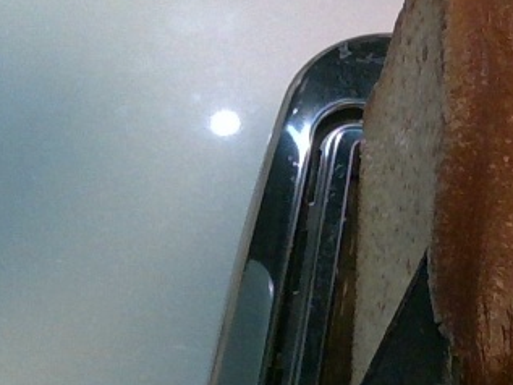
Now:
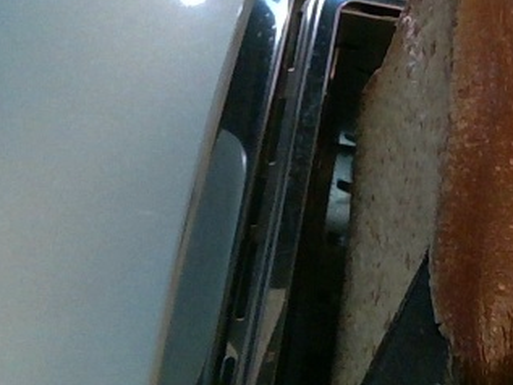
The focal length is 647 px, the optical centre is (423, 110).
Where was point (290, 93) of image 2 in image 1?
[311, 225]
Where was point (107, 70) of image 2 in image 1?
[145, 208]
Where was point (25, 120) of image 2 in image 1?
[67, 260]
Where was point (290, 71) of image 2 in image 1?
[311, 206]
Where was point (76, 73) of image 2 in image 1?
[116, 212]
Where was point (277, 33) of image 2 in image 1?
[298, 171]
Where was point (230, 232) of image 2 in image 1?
[258, 360]
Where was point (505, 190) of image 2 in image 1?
moved
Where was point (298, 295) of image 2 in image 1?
out of view
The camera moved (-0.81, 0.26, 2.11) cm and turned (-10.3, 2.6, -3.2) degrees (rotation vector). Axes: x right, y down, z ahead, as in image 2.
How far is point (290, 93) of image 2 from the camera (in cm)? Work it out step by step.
Same point in image 1: (311, 225)
Lens distortion: small
Corrected for the turn = (311, 225) rotated by (10.3, -2.6, 3.2) degrees = (279, 101)
Shift in x = 279 - 290 = -11 px
Pixels from centre = 279 - 423 = -144 px
Depth = (focal length × move right - pixels from centre × move ahead) / shift = (647 × (-0.81) - (-144) × 2.11) / (-11) = (-524.07 - (-303.84)) / (-11) = -220.23 / (-11) = 20.0 cm
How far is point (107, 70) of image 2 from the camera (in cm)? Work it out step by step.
Same point in image 1: (145, 208)
Lens distortion: small
Corrected for the turn = (145, 208) rotated by (10.3, -2.6, 3.2) degrees = (110, 75)
Shift in y = 75 - 70 = 5 px, too small to triangulate
Estimated depth ≈ 39.4 cm
